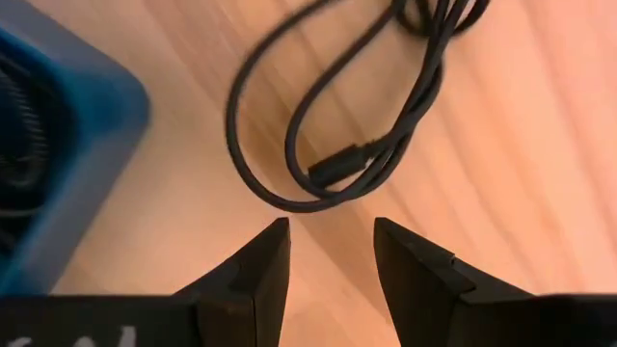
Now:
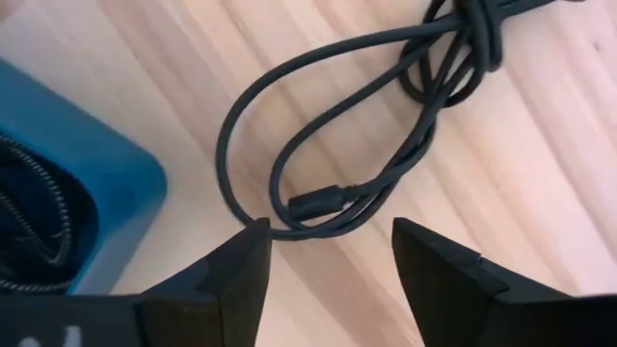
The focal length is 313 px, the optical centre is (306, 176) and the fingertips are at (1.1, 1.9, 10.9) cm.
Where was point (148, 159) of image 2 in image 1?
[128, 76]
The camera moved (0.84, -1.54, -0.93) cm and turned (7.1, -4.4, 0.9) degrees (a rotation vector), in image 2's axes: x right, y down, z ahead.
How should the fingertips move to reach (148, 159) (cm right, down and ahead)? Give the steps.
In image 1: (128, 76)
Lens distortion: small
Without the rotation = (128, 76) rotated by (-7.1, 4.4, -0.9) degrees = (162, 123)
Shift in y = 123 - 159 = -36 px
Pixels from centre = 123 - 176 = -53 px
Depth = (focal length · move down - pixels from centre · move ahead) / shift = (313 · (-1.54) - (-53) · (-0.93)) / (-36) = (-482.02 - 49.29) / (-36) = -531.31 / (-36) = 14.8 cm
Right of the camera = (x - centre x) · depth / focal length = (148 - 306) · 14.8 / 313 = -7.5 cm
Down from the camera = (y - centre y) · depth / focal length = (159 - 176) · 14.8 / 313 = -0.8 cm
Offset = (right, down, depth) - fingertips = (-7.5, -0.8, 14.8) - (1.1, 1.9, 10.9) = (-8.6, -2.7, 3.9) cm
Between the fingers? no
